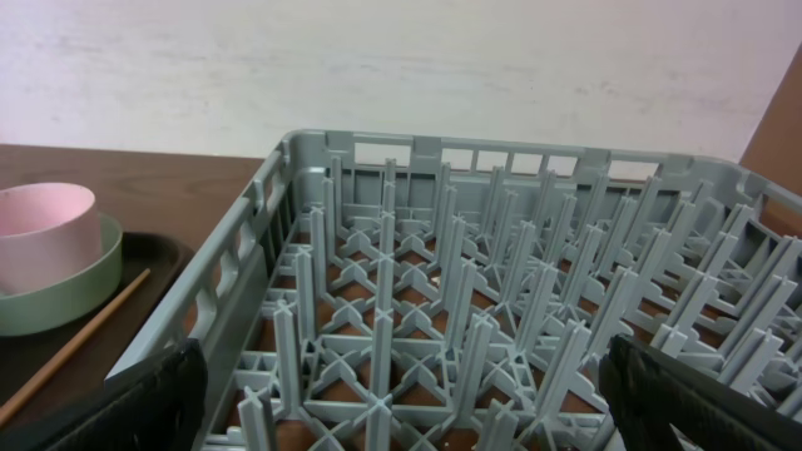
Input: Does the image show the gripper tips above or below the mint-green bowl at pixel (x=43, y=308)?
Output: In the image, the gripper tips are below the mint-green bowl at pixel (x=43, y=308).
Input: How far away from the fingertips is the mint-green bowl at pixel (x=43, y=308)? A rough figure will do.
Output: The gap is 0.31 m.
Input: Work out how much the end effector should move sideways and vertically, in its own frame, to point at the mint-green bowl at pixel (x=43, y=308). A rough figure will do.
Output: The gripper should go 0.25 m to the left and 0.10 m down.
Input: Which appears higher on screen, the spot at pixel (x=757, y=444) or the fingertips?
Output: The fingertips are higher in the shot.
